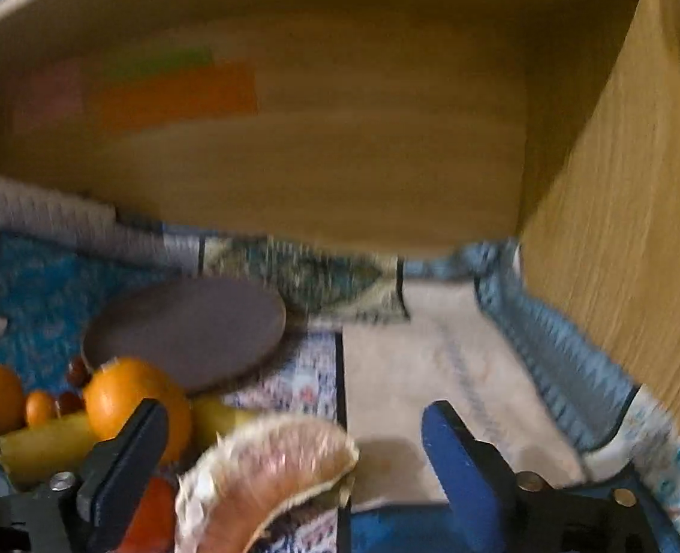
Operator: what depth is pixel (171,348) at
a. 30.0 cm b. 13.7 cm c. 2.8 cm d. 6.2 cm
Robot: a.
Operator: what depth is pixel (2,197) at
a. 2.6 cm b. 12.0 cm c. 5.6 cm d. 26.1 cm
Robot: d.
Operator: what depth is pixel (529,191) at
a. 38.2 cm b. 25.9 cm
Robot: a.
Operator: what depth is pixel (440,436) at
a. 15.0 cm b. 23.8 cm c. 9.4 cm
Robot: c.
